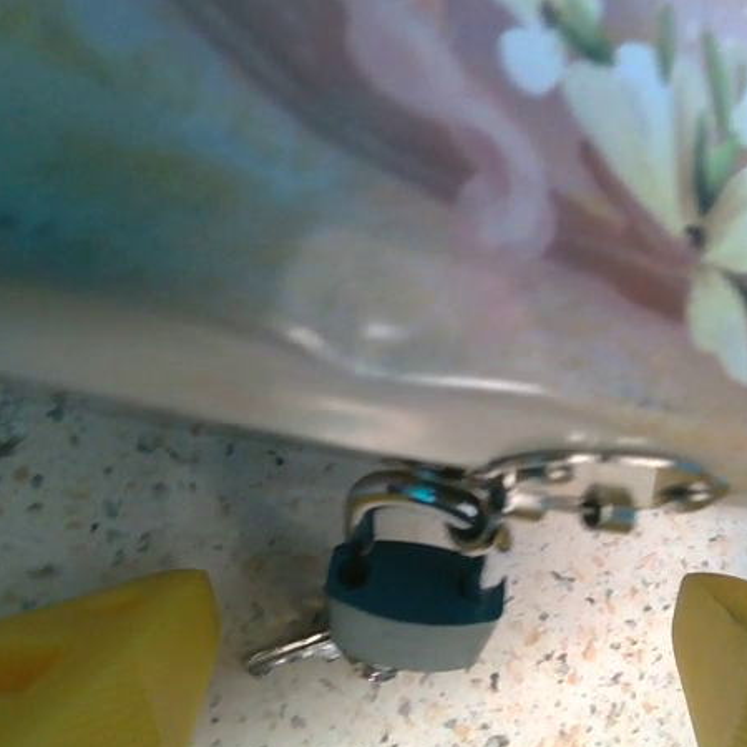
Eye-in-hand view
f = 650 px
- axial distance tip to the thin key at [294, 649]: 1 centimetre
- nearest fingertip candidate the pink tin at [601, 221] vs the small blue-teal padlock at [410, 595]: The small blue-teal padlock
- the thin key at [294, 649] up/down from approach axis (gripper frame): Down: 2 centimetres
